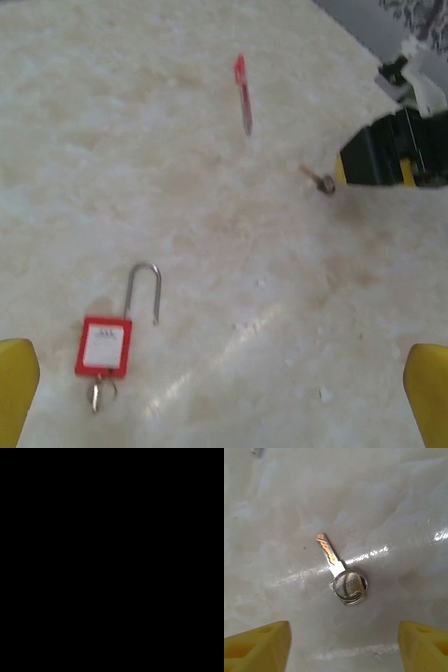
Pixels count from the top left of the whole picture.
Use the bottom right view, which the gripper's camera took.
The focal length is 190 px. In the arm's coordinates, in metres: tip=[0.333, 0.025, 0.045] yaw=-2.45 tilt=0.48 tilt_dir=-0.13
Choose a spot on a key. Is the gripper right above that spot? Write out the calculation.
Key: at (343, 581)
Where the gripper would land: (362, 606)
Gap right in the image ≈ -0.013 m
Gap up in the image ≈ 0.017 m
Image right, in the arm's axes = (cos(yaw), sin(yaw)) = (cos(-2.45), sin(-2.45)) = (-0.770, -0.638)
Image up, in the arm's axes = (-sin(yaw), cos(yaw)) = (0.638, -0.770)
Move = gap right × image right + gap up × image up = -0.013 × (-0.770, -0.638) + 0.017 × (0.638, -0.770) = (0.021, -0.005) m
Target = tip + move = (0.333, 0.025) + (0.021, -0.005) = (0.354, 0.020) m
Distance to move = √(0.021² + (-0.005)²) = 0.022 m
Lined up (within 0.02 m)? 0.022 ≥ 0.02, so no
